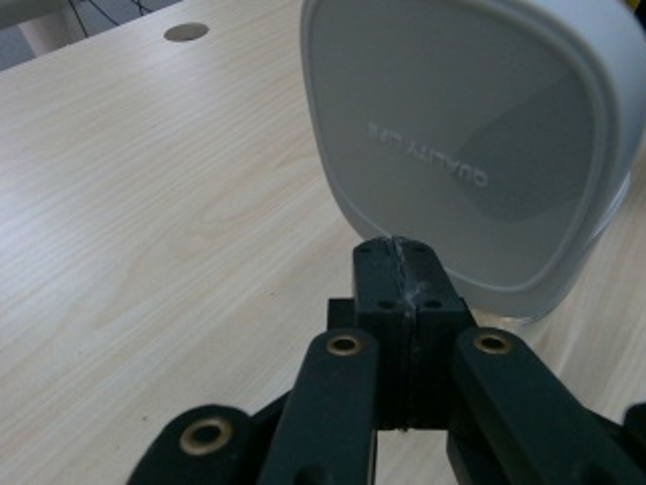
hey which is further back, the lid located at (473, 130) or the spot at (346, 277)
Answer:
The spot at (346, 277).
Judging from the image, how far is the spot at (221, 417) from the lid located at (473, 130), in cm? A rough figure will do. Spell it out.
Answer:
Ten centimetres.
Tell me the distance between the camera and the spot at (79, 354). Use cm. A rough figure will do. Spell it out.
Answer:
Twenty-four centimetres.
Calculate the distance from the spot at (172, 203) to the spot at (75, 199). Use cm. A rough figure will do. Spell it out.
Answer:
Seven centimetres.
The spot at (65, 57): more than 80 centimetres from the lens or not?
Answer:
Nope.
